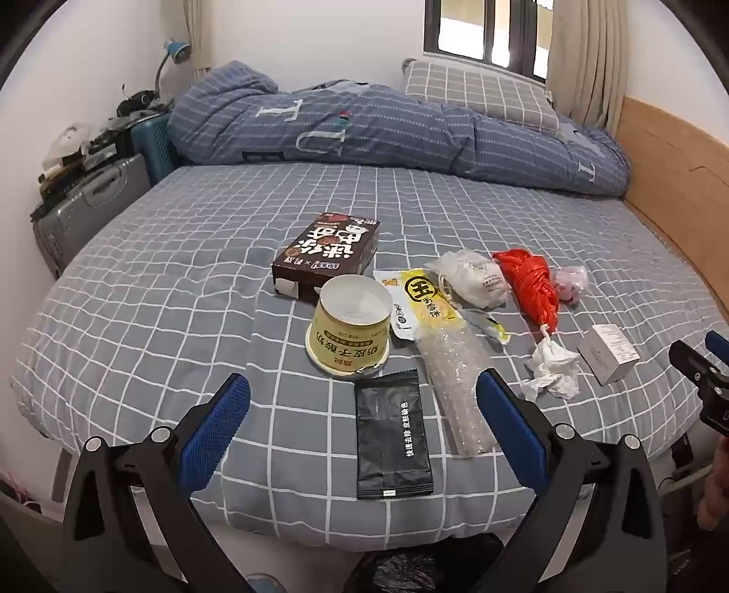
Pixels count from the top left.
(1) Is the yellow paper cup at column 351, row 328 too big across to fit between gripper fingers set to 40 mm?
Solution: yep
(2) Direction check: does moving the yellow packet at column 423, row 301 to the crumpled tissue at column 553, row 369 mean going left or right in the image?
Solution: right
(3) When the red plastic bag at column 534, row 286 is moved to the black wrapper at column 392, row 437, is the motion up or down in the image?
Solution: down
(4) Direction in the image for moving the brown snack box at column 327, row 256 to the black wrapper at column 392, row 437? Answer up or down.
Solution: down
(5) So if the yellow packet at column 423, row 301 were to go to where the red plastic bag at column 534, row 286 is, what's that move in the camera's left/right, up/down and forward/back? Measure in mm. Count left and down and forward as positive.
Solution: -149, -19, -25
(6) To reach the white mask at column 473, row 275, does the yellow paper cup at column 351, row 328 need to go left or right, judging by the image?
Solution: right
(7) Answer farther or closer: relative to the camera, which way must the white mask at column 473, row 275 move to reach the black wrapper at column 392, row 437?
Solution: closer
